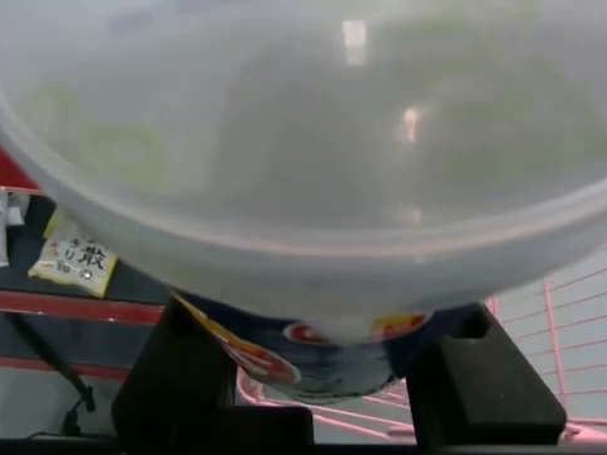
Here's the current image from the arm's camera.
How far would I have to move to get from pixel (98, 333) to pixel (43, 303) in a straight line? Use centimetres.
38.0 cm
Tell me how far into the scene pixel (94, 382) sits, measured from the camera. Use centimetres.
104.4 cm
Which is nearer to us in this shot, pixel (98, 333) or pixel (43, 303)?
Pixel (43, 303)
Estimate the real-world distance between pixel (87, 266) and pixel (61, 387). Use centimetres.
56.7 cm
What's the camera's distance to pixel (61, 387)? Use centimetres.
102.2 cm
